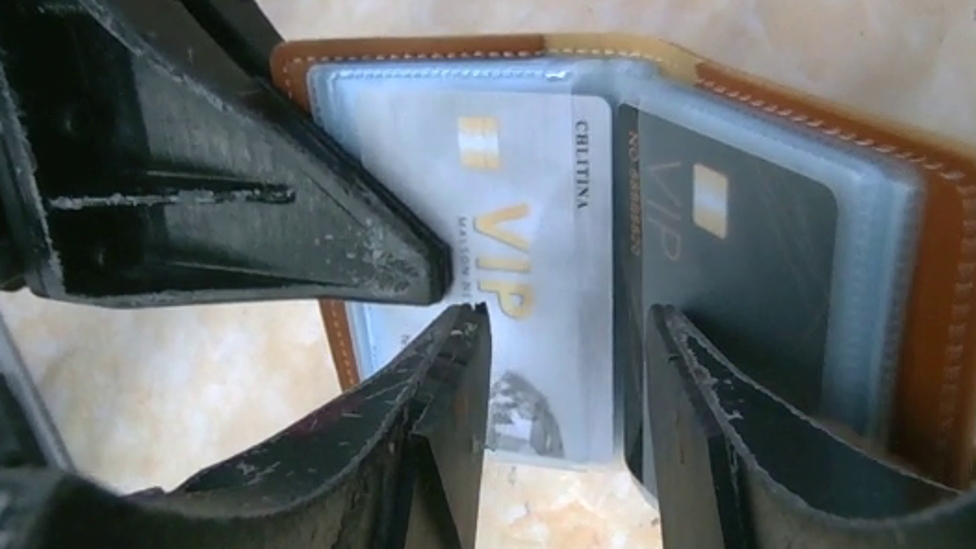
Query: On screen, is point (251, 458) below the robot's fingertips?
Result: yes
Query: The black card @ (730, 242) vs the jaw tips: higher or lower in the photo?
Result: higher
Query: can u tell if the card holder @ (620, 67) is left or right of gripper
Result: right
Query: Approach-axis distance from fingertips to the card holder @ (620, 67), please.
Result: 3.3 centimetres
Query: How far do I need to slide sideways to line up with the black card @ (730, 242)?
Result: right 2.7 centimetres
